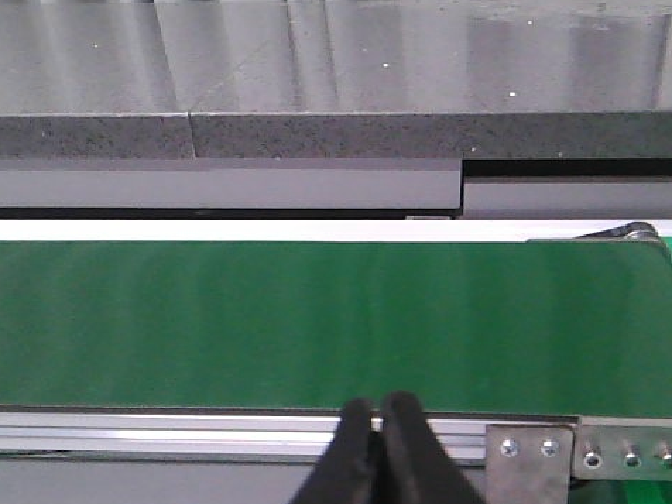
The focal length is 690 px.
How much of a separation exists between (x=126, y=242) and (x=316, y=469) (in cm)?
36.3

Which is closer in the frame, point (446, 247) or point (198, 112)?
point (446, 247)

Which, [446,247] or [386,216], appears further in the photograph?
[386,216]

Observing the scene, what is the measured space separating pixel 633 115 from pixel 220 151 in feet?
1.074

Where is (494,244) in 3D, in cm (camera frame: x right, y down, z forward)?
(9.2, -0.4, 39.7)

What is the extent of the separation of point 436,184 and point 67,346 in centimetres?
34.6

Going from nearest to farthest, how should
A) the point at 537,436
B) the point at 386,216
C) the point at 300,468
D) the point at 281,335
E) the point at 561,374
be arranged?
the point at 537,436 < the point at 561,374 < the point at 281,335 < the point at 300,468 < the point at 386,216

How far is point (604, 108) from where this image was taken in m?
0.535

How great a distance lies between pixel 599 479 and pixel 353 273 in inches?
6.46

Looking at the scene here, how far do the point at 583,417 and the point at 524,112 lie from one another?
1.067 feet

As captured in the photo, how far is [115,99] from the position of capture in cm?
61.4

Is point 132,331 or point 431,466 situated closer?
point 431,466

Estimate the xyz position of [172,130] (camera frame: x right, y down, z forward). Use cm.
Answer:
(-13.2, -9.8, 57.5)

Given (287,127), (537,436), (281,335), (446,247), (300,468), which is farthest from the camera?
(287,127)

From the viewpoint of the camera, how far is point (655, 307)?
33.3cm

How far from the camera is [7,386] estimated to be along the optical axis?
30.9 centimetres

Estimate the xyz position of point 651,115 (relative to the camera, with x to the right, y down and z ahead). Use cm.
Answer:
(24.2, -10.5, 52.5)

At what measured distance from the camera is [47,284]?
0.388m

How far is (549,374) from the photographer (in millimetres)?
292

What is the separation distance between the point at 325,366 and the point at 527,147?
31.7cm

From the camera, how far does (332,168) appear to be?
59.0 centimetres

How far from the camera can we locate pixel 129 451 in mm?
298

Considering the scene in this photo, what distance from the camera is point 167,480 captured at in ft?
1.162
